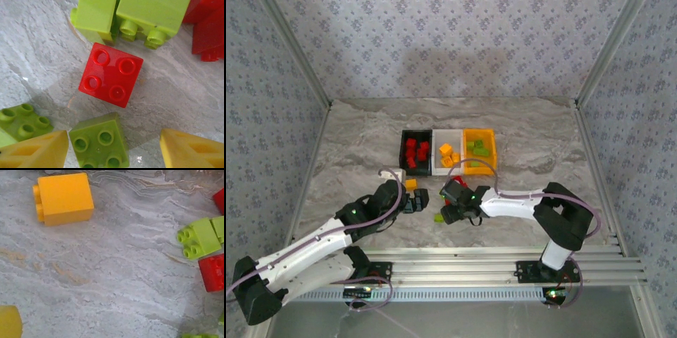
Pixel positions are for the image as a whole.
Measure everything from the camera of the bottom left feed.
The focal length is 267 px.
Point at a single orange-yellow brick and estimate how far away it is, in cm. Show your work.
Pixel: (65, 198)
Opposite edges: (35, 203), (91, 194)
Span in pixels = √((91 - 35)² + (203 - 194)²) = 57 px
Physical span ≈ 4.6 cm
Depth = focal length × physical span / span in pixels = 267 × 4.6 / 57 = 21.5 cm
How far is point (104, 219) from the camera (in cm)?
24.6
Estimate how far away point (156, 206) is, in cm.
26.7
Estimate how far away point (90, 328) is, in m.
0.21
